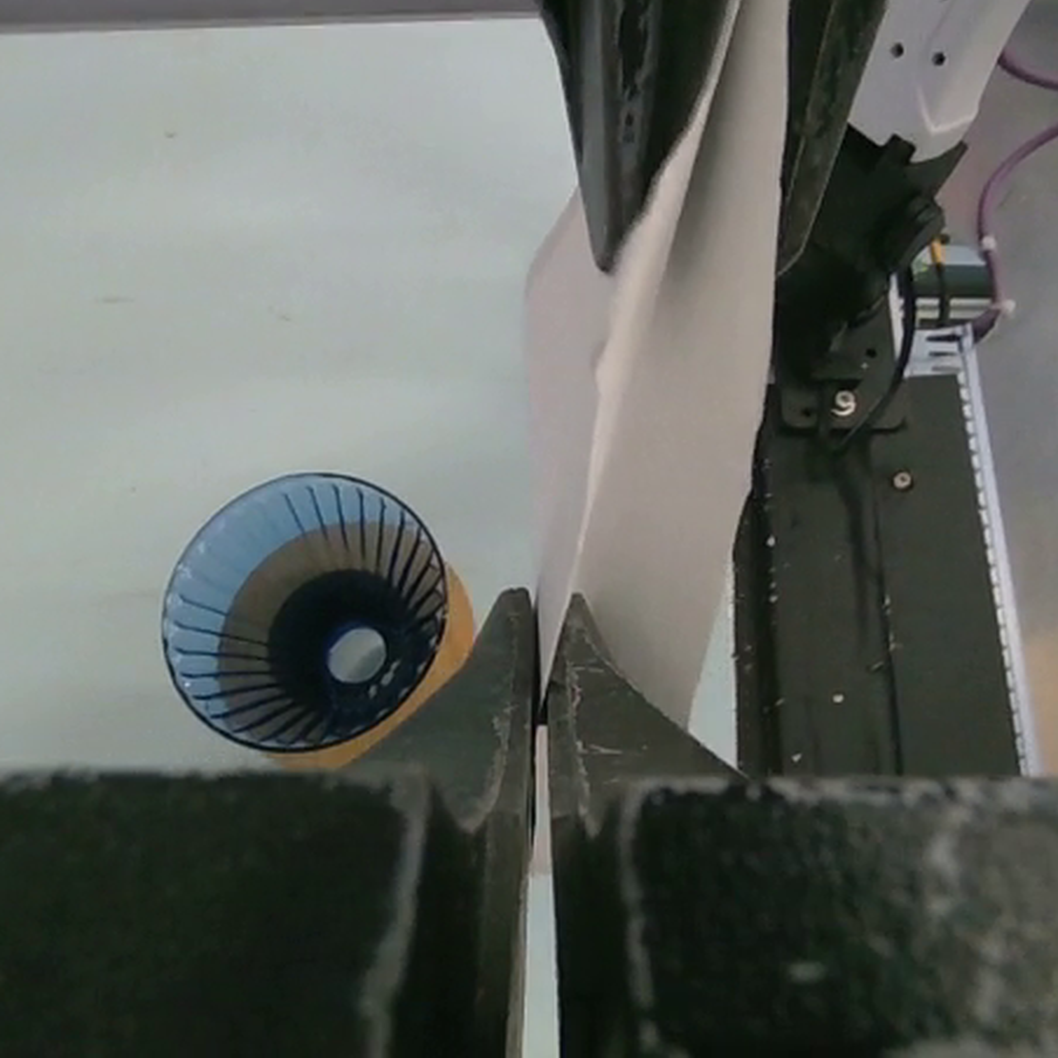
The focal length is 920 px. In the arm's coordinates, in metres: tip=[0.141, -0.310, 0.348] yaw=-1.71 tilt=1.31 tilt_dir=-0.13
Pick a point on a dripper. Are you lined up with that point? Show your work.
Dripper: at (310, 614)
Spot straight below the gripper: (597, 819)
Offset right in the picture ≈ -0.108 m
Offset up in the picture ≈ 0.066 m
Picture right, in the arm's axes = (cos(yaw), sin(yaw)) = (cos(-1.71), sin(-1.71)) = (-0.139, -0.990)
Picture up, in the arm's axes = (-sin(yaw), cos(yaw)) = (0.990, -0.139)
Move = offset right · picture right + offset up · picture up = -0.108 · (-0.139, -0.990) + 0.066 · (0.990, -0.139) = (0.080, 0.098) m
Goal = tip + move = (0.141, -0.310) + (0.080, 0.098) = (0.221, -0.212) m
Distance to move = √(0.080² + 0.098²) = 0.127 m
Lined up (within 0.02 m)? 0.127 ≥ 0.02, so no
